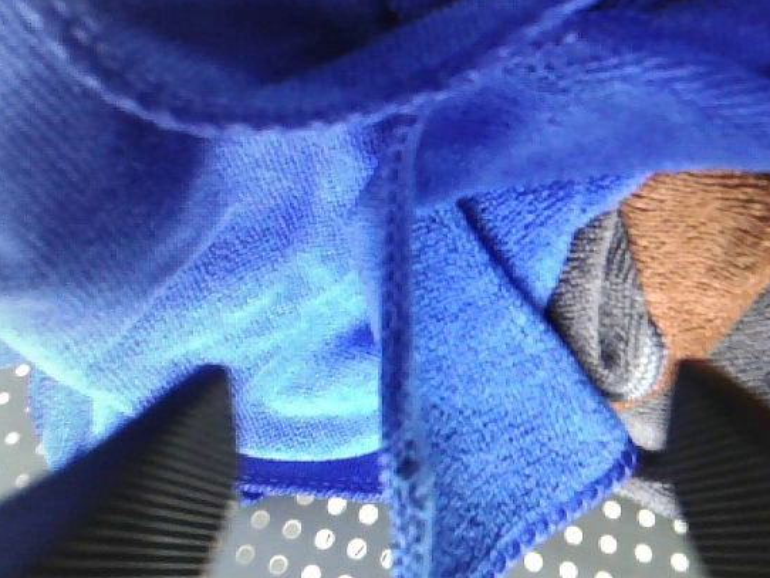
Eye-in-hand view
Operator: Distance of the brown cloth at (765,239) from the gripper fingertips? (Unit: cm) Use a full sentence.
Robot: From the end effector fingertips to the brown cloth at (765,239) it is 6.6 centimeters.
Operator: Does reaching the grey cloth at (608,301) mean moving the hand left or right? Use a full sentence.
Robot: The lateral correction needed for the grey cloth at (608,301) is to the right.
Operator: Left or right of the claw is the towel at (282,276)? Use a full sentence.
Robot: In the photo, the towel at (282,276) is found to the left of the gripper.
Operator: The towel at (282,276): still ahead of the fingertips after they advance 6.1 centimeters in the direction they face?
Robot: nope
